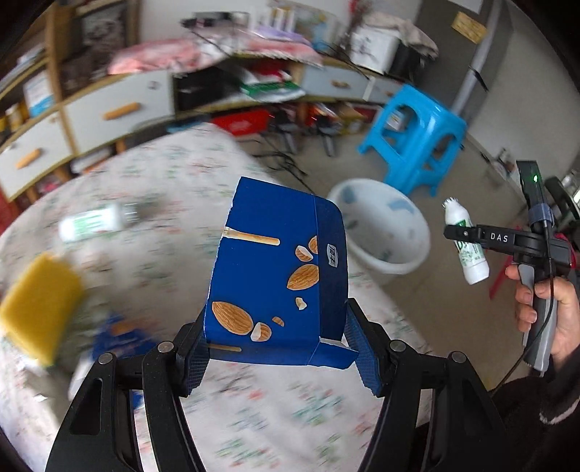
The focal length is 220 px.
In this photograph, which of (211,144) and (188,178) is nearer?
(188,178)

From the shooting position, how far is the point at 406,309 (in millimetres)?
585

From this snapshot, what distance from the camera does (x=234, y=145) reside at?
0.349 meters

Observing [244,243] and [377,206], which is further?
[377,206]

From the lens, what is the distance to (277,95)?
0.743m

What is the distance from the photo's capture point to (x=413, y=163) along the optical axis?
748mm

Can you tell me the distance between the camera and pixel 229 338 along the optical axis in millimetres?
79

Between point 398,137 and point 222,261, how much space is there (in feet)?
4.306

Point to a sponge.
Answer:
[38,300]

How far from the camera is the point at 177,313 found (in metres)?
0.189

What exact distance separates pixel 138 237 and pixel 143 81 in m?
0.573

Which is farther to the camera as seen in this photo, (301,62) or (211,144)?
(301,62)

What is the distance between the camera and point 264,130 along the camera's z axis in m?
0.905

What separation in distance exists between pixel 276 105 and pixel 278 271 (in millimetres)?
982

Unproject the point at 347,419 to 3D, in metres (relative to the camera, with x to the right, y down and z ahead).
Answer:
(0.060, 0.166, 0.155)

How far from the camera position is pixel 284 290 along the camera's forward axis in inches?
3.71

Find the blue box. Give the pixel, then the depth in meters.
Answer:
[275, 276], 0.097 meters

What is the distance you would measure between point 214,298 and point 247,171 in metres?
0.262

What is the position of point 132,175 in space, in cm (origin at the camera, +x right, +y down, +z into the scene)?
(-23.4, -10.5, 27.4)

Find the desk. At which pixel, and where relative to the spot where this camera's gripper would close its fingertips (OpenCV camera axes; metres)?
(182, 174), offset (-0.148, -0.135, 0.159)
